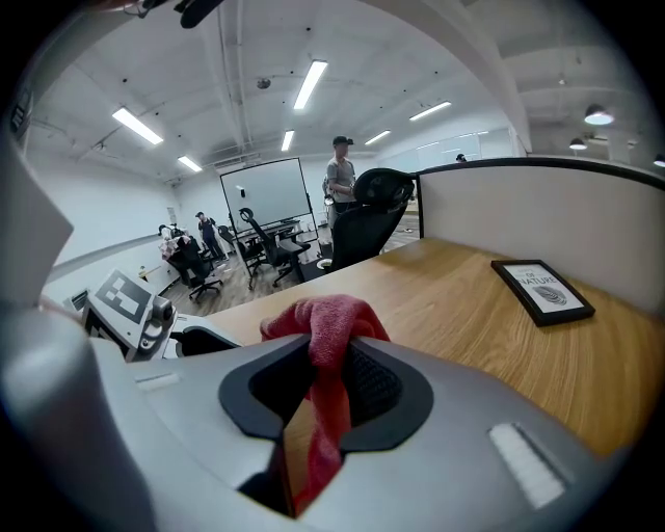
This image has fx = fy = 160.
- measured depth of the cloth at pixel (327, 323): 0.09 metres
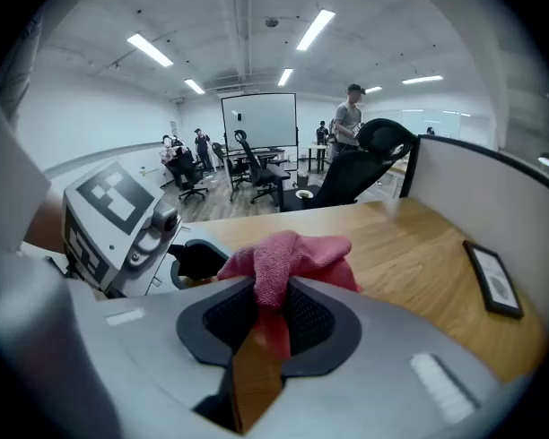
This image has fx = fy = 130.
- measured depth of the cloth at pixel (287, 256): 0.10 metres
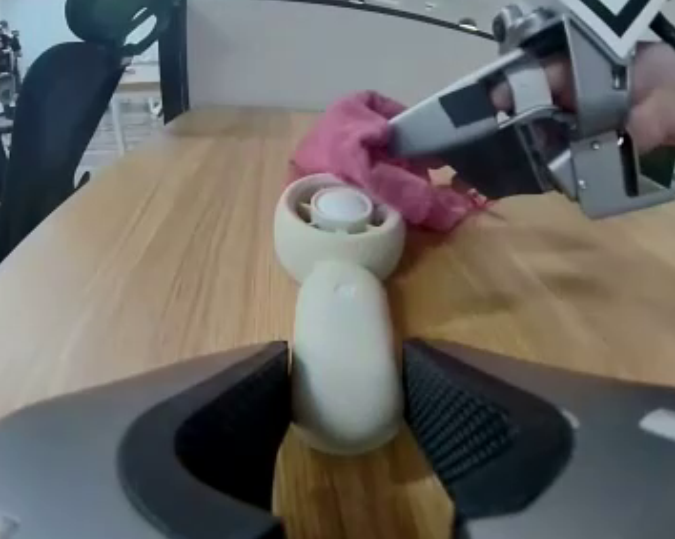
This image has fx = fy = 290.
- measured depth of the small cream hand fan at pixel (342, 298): 0.11 metres
